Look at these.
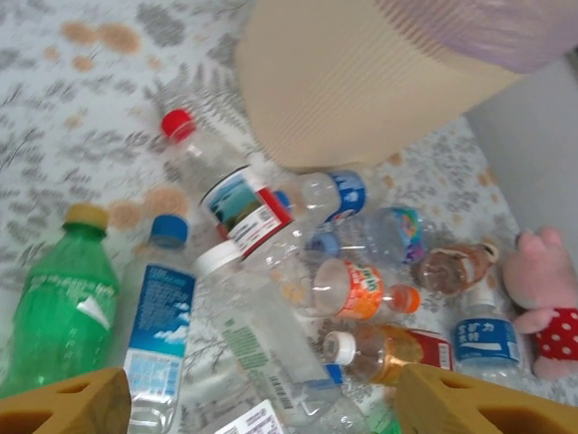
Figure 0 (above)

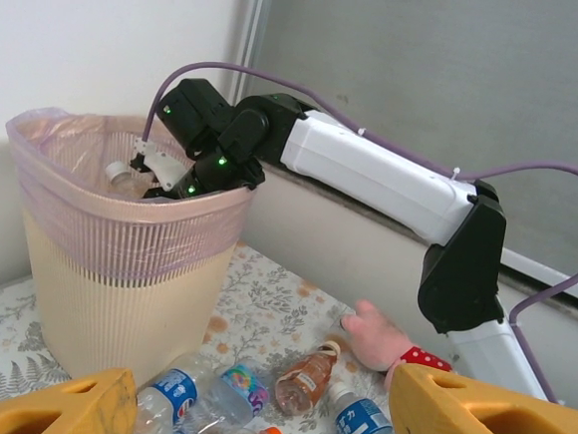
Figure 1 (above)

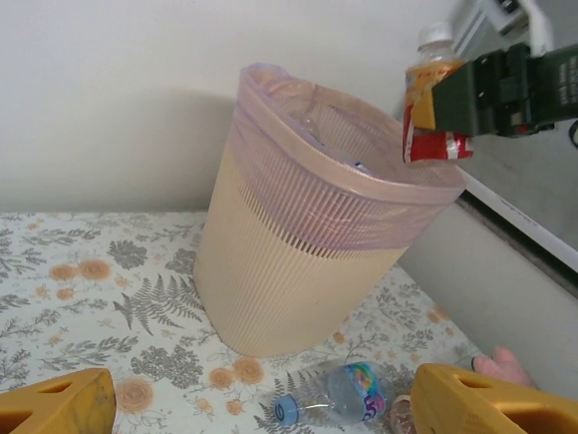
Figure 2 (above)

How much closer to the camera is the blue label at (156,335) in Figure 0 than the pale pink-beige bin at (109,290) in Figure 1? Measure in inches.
5.4
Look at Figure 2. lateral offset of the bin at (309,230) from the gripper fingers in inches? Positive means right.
+1.9
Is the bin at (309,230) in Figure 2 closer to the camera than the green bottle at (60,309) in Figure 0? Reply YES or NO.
NO.
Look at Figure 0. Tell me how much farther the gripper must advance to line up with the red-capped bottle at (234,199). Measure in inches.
9.8
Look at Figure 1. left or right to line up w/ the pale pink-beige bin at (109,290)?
left
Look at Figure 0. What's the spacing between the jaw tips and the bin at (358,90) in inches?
12.1
